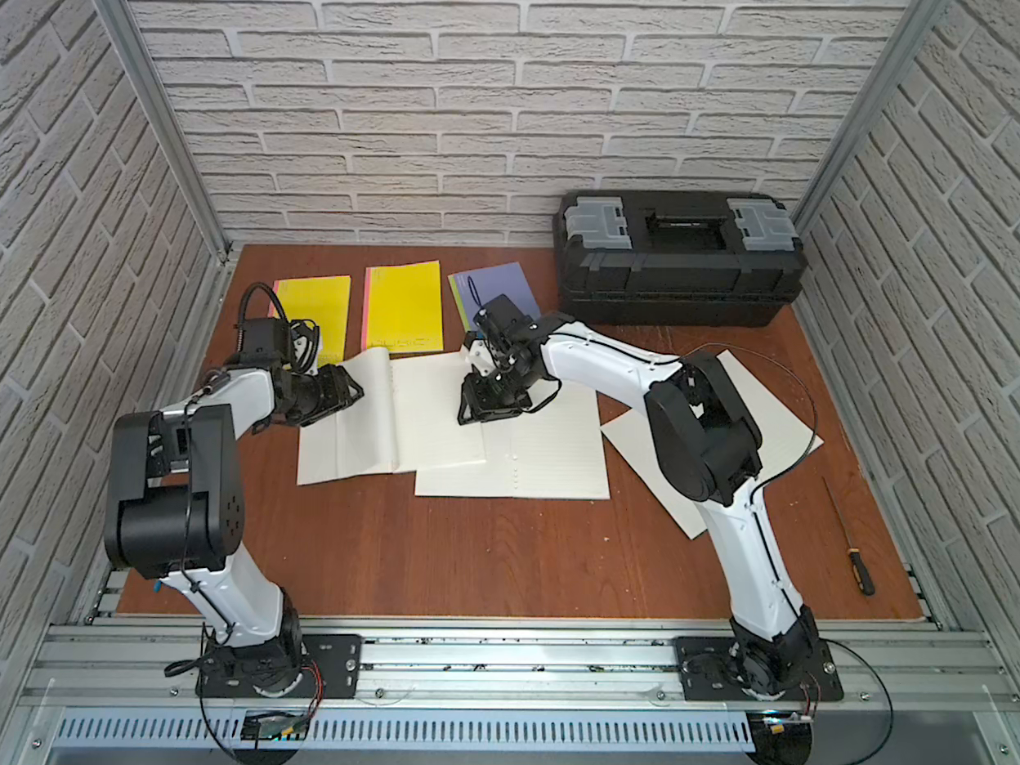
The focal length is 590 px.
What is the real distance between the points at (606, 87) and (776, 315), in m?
0.518
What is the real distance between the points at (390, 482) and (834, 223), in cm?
93.3
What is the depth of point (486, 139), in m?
1.081
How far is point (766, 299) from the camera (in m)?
1.024
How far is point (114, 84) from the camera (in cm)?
91.1
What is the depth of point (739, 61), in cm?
96.1
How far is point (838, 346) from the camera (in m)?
1.097
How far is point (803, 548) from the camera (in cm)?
86.3
